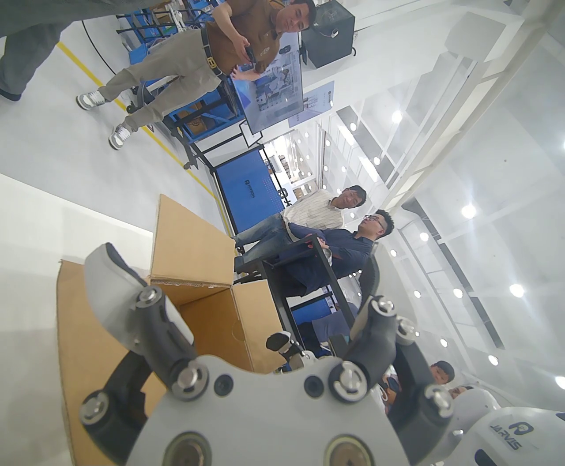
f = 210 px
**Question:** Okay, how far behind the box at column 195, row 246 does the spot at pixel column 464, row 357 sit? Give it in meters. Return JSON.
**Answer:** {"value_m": 4.59}

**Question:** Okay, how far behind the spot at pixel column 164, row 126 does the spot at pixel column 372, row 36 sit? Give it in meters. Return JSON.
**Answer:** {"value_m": 0.54}

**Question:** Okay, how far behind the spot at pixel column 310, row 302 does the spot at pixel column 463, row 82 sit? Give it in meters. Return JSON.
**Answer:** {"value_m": 0.45}

